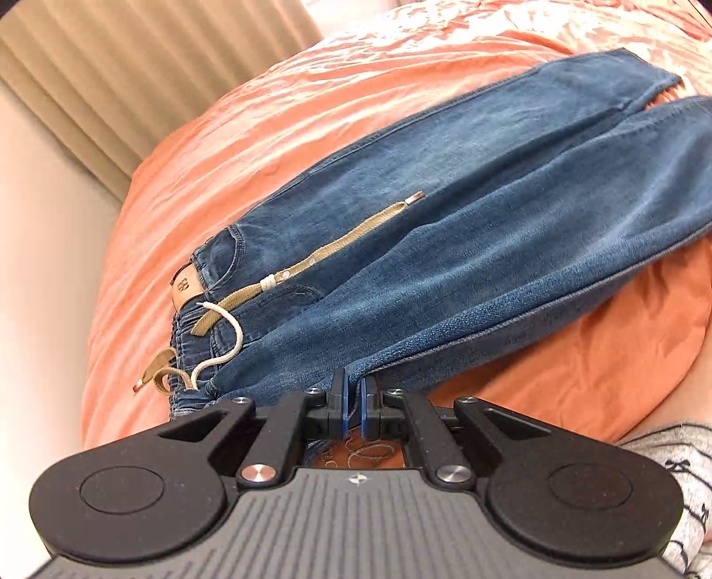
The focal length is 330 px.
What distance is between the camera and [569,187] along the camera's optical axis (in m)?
0.261

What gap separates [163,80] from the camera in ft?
3.906

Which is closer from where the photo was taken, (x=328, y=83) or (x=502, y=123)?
(x=502, y=123)

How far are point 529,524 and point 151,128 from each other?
193.0 centimetres

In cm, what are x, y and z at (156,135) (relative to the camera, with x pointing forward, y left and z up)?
(138.0, 104.9, 84.5)

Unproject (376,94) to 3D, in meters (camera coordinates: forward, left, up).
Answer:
(0.514, -0.033, 0.354)

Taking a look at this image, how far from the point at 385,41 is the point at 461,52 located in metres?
0.312

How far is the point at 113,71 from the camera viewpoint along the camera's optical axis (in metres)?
1.024

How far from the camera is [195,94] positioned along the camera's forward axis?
1.318 m

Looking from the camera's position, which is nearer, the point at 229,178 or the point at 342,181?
the point at 342,181

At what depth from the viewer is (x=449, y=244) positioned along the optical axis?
0.263m

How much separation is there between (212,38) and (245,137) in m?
1.158

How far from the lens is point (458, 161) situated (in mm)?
356

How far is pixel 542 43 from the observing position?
44.0 centimetres

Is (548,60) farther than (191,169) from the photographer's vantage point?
No

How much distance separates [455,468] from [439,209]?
289mm

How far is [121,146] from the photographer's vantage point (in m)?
1.329
